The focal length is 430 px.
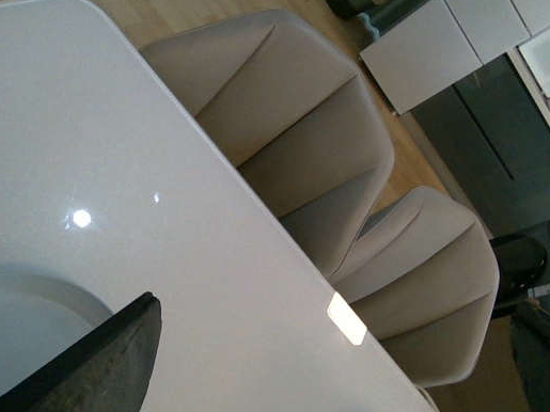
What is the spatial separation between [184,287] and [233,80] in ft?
1.182

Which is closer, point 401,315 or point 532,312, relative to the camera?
point 532,312

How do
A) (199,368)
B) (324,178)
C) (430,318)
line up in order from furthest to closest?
(430,318), (324,178), (199,368)

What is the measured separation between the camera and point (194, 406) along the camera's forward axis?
0.457m

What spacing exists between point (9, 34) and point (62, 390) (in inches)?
22.04

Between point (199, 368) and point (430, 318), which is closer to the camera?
point (199, 368)

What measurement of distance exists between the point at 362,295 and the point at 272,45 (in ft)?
1.855

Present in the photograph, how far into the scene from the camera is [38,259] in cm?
41.4

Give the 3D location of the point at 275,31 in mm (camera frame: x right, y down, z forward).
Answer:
(1, -270, 668)

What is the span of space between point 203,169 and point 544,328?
57.1 centimetres

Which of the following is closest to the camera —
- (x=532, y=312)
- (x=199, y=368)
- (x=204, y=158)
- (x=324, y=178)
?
(x=532, y=312)

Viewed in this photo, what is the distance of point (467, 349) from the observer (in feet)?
2.888

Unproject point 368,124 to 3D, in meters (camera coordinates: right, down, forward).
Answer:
(0.160, -0.138, 0.723)

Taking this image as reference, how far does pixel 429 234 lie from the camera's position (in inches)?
33.41

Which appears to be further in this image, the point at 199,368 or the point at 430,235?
the point at 430,235

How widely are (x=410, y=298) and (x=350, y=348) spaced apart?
1.032ft

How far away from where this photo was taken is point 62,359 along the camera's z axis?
0.248ft

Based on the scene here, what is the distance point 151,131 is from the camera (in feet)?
1.937

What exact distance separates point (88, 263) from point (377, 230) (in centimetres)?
51.8

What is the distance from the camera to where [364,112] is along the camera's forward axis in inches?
28.43

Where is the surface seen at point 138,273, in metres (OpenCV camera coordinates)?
(-0.153, 0.076, 0.483)

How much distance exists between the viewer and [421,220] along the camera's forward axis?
0.823 m

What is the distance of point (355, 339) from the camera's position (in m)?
0.698
